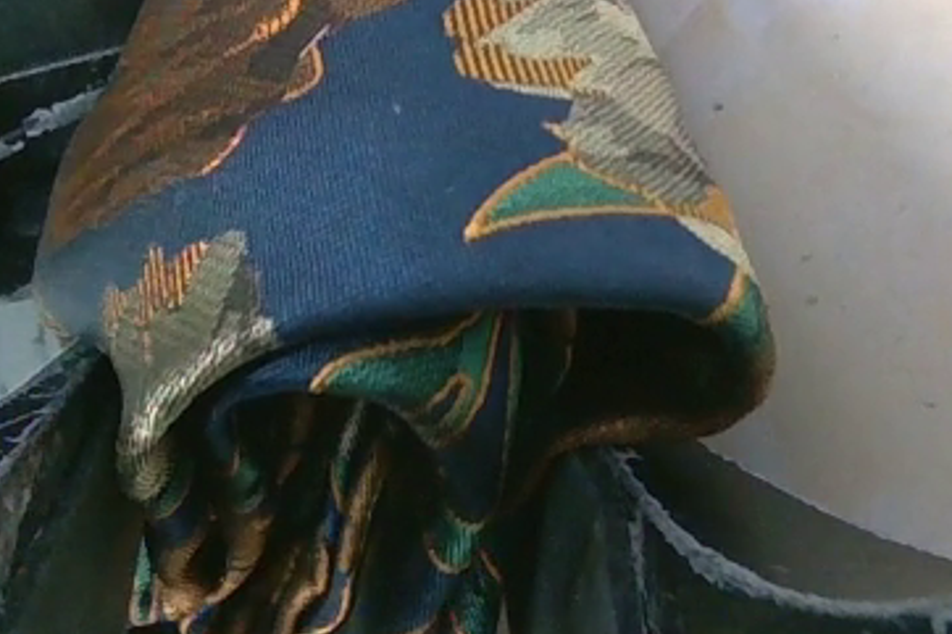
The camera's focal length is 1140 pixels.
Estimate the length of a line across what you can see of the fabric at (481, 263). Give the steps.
Actual size: about 5.9 cm
Edges: (63, 332), (733, 223)
Apparent size = sqrt((733 - 63)^2 + (332 - 223)^2) = 679 px
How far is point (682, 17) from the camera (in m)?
0.126
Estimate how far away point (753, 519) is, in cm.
7.9
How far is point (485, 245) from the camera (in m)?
0.086
